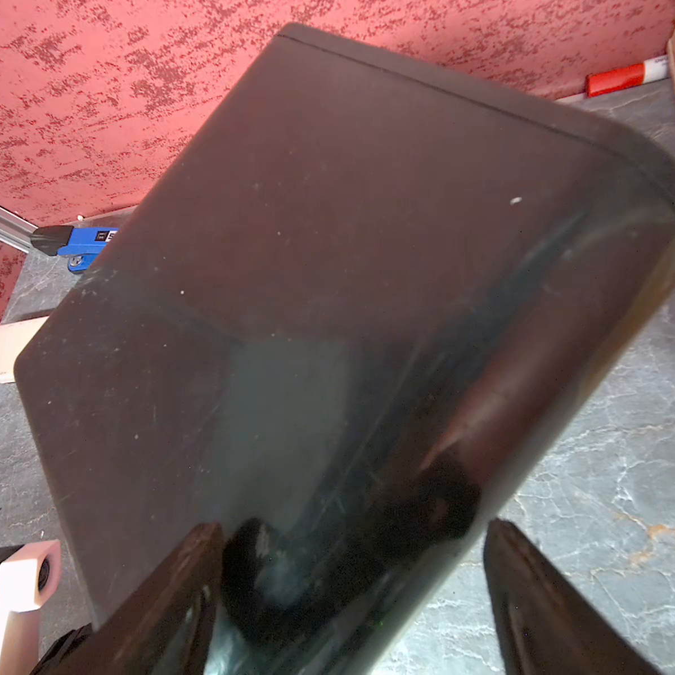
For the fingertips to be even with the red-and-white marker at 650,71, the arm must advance 28.4 cm.
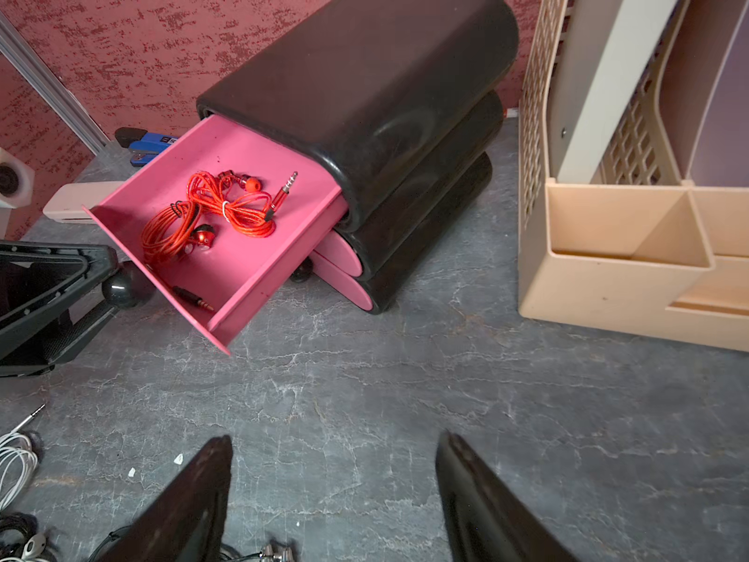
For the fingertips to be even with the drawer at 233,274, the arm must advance 13.2 cm.
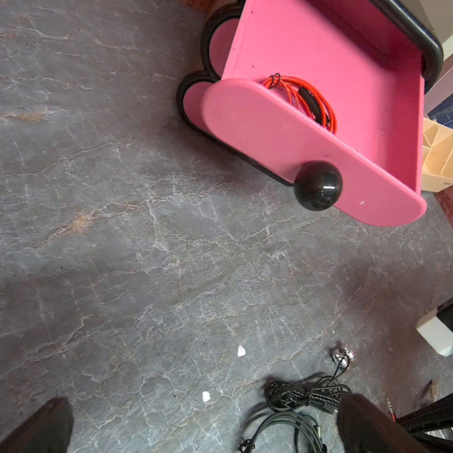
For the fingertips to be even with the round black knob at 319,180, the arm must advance 11.4 cm.
